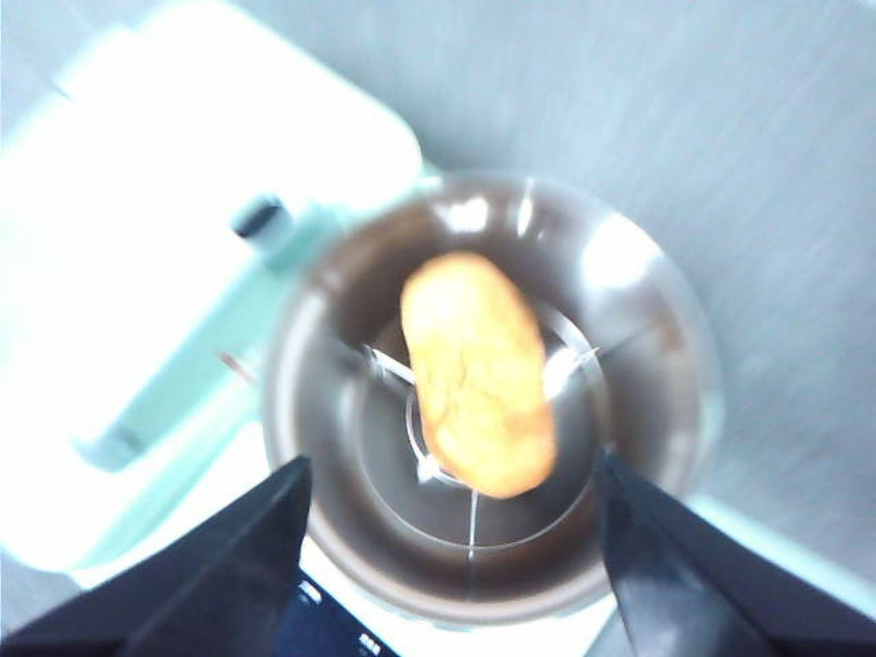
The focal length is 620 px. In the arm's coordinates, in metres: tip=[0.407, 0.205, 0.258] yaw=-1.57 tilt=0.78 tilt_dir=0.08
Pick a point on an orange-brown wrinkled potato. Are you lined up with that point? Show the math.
Orange-brown wrinkled potato: pixel (475, 348)
Spot straight below the gripper: (471, 530)
Error right in the image ~ 0.002 m
Error up in the image ~ 0.058 m
Image right, in the arm's axes = (cos(yaw), sin(yaw)) = (cos(-1.57), sin(-1.57)) = (0.001, -1.000)
Image up, in the arm's axes = (-sin(yaw), cos(yaw)) = (1.000, 0.001)
Move = error right * image right + error up * image up = 0.002 * (0.001, -1.000) + 0.058 * (1.000, 0.001) = (0.058, -0.002) m
Target = tip + move = (0.407, 0.205) + (0.058, -0.002) = (0.465, 0.203) m
Length of the move = sqrt(0.058**2 + (-0.002)**2) = 0.058 m
Lined up (within 0.02 m)? 0.058 >= 0.02, so no
